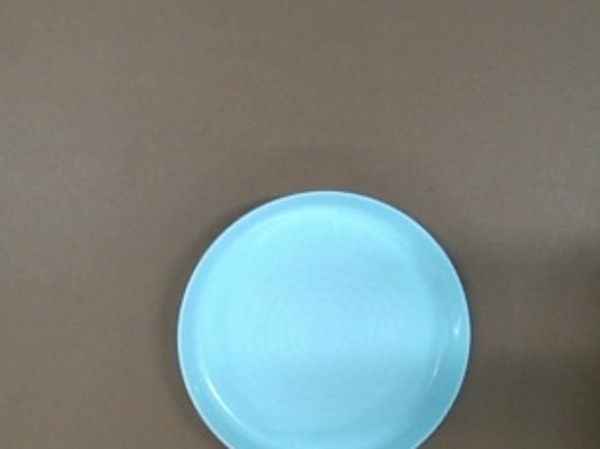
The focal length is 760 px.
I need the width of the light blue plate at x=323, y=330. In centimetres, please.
Width-wise, the light blue plate at x=323, y=330 comes in at 19 cm.
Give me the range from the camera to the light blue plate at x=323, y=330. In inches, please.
Relative to the camera, the light blue plate at x=323, y=330 sits at a depth of 19 in.
